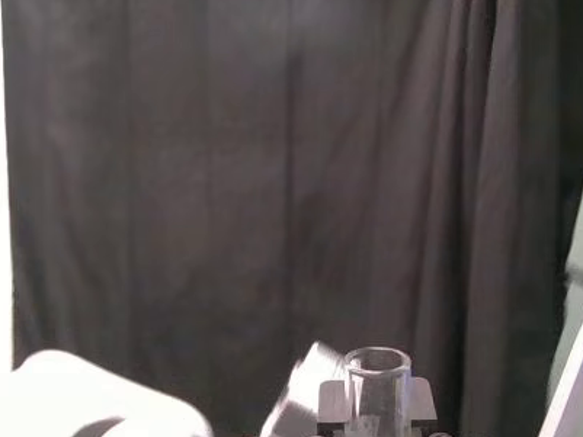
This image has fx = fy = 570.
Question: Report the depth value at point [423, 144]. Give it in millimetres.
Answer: 1093

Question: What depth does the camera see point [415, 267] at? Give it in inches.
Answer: 43.6

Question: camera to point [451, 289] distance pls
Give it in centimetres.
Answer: 99.4

